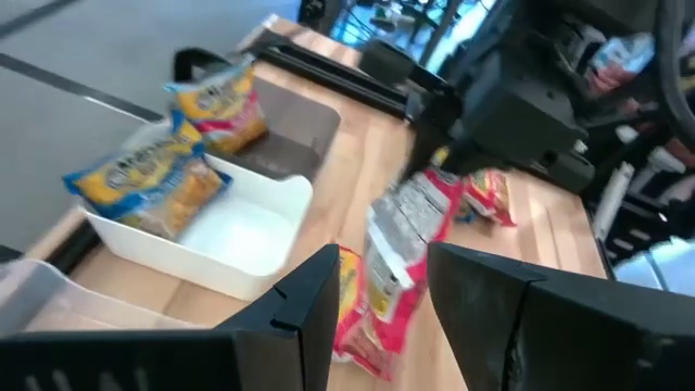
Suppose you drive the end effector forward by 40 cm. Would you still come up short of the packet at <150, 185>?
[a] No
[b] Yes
[a]
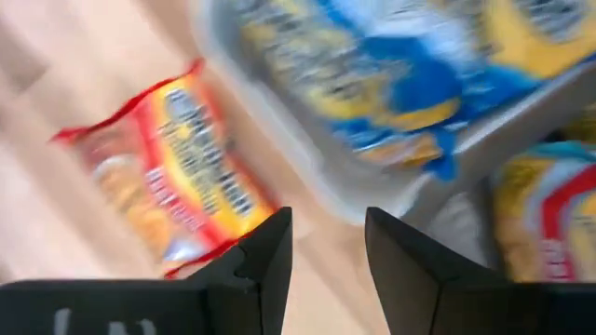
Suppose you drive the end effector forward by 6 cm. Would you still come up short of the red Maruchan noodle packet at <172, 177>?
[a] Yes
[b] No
[a]
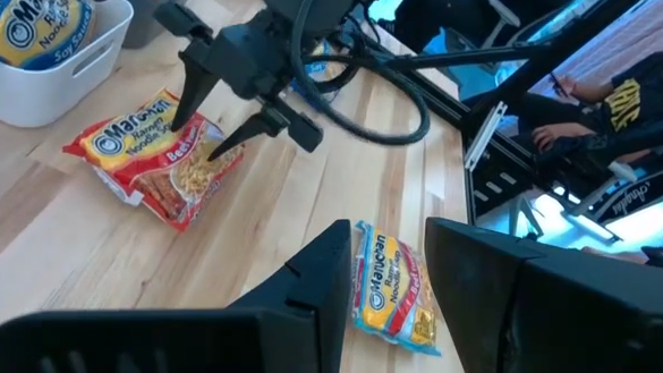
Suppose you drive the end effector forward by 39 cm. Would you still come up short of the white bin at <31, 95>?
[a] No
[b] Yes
[a]
